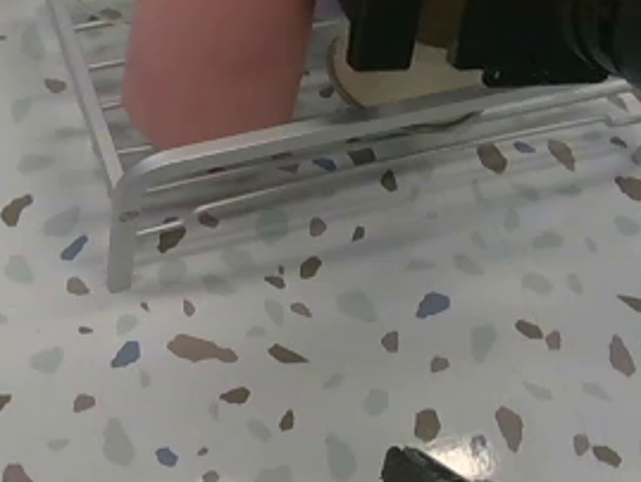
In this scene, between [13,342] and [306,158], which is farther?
[306,158]

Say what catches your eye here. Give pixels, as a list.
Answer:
- rack (361, 144)

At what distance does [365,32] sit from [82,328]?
0.579 feet

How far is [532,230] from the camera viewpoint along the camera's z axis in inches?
19.26

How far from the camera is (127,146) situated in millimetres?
453

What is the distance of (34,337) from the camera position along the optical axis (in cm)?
39.5

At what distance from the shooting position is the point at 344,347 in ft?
1.412

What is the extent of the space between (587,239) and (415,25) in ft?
0.653

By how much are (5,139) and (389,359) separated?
21.1 cm

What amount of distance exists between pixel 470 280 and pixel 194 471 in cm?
16.7

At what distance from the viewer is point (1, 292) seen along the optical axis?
1.315 ft

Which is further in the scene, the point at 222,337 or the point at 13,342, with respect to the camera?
the point at 222,337

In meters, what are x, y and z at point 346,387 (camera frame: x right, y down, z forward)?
(0.011, 0.066, 0.421)

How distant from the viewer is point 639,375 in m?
0.463

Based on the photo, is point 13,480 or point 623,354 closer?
point 13,480

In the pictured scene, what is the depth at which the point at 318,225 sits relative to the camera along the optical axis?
0.459m

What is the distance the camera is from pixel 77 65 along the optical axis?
0.388 m

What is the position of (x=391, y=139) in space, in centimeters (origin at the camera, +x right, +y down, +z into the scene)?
(3.5, -5.1, 49.4)
